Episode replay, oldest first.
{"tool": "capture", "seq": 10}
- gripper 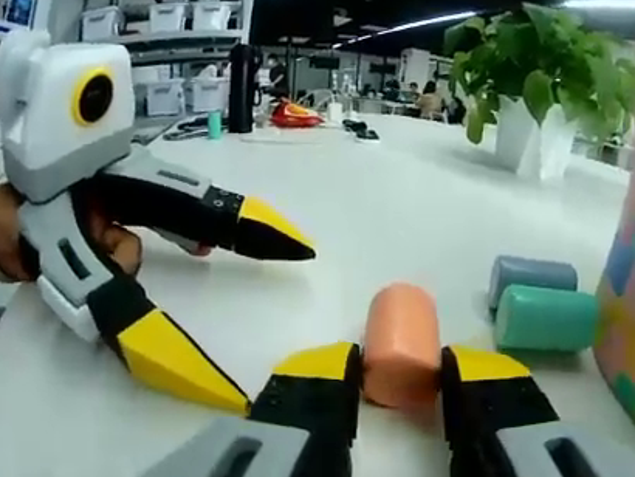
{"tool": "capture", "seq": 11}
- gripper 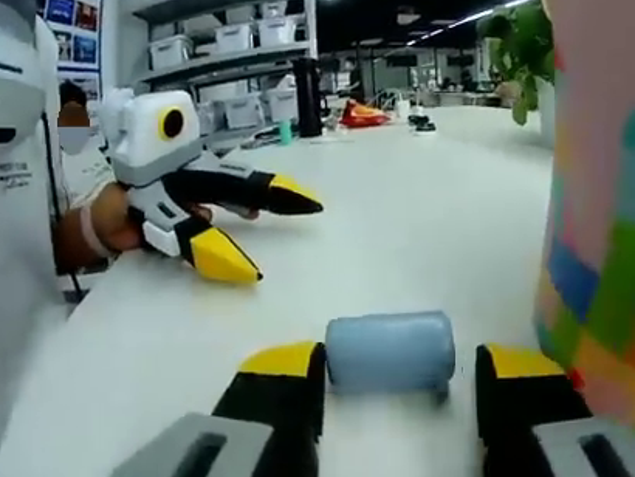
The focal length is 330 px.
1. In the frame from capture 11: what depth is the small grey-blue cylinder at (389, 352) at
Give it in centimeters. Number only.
10.5
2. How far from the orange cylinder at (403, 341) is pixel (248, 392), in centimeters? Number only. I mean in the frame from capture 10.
6.4
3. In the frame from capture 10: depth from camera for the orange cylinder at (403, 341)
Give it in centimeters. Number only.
10.3
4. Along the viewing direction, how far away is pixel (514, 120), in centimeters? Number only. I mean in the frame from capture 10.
43.1
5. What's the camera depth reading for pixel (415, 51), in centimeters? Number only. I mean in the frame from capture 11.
518.8
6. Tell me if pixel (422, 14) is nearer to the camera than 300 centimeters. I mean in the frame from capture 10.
No
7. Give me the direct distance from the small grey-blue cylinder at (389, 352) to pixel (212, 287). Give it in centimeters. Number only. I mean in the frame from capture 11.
14.6
